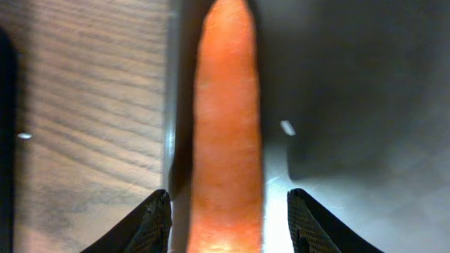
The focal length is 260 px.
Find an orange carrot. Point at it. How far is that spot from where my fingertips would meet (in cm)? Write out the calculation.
Where the fingertips would meet: at (226, 202), depth: about 9.5 cm
Orange carrot: at (226, 110), depth: about 8.6 cm
Ahead = object depth - fingertip depth = 8.6 - 9.5 = -0.9 cm
Right of the fingertips: about 0.0 cm
Down from the fingertips: about -3.4 cm
Straight-line distance = sqrt(ahead^2 + right^2 + down^2) = sqrt((-0.9)^2 + 0.0^2 + (-3.4)^2) = 3.5 cm
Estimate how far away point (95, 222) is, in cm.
13.1
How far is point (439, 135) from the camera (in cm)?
9.3
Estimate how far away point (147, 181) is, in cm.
12.0
